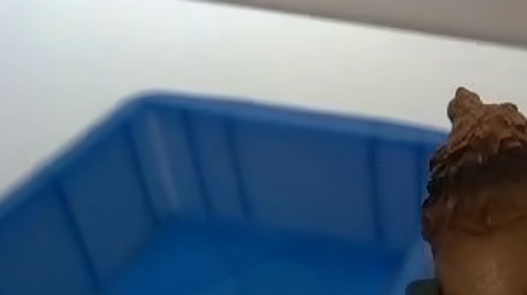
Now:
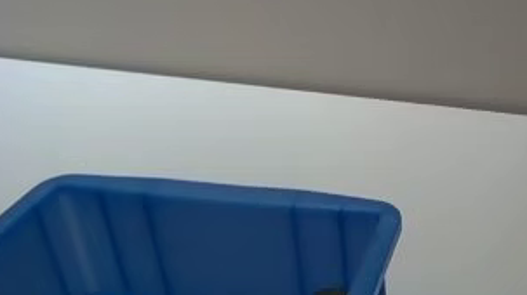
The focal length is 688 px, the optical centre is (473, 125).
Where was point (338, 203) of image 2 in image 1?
[419, 135]
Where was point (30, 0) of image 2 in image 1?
out of view
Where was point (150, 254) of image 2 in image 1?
[230, 174]
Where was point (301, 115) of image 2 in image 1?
[377, 47]
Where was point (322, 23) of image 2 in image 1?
out of view
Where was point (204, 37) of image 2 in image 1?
out of view
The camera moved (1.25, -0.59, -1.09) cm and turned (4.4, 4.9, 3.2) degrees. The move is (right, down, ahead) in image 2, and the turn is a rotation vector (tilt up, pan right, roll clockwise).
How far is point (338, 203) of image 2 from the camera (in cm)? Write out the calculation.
In image 1: (419, 135)
Lens distortion: small
With the camera's turn undone = (419, 135) rotated by (-4.4, -4.9, -3.2) degrees = (361, 193)
Parallax in x = 361 - 338 = 23 px
Pixels from centre = 361 - 473 = -112 px
Depth = (focal length * move right - pixels from centre * move ahead) / parallax = (688 * 1.25 - (-112) * (-1.09)) / 23 = (860 - 122.08) / 23 = 737.92 / 23 = 32.1 cm
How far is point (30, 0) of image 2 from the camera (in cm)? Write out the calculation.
In image 1: out of view, so can't triangulate
Depth by eye ≈ 59.3 cm
